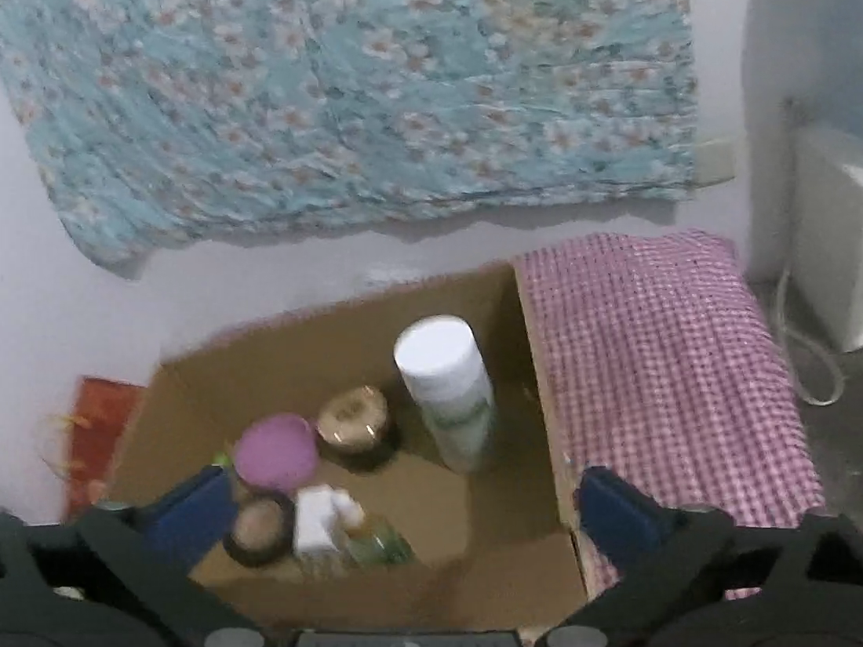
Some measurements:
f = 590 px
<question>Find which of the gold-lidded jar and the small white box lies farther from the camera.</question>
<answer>The gold-lidded jar, I'd say.</answer>
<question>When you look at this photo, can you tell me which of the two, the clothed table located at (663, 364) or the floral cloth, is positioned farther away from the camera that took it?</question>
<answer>Looks like the floral cloth.</answer>
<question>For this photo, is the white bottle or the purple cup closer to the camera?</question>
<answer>The white bottle, it seems.</answer>
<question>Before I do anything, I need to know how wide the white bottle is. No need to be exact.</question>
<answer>Looks like 5 cm.</answer>
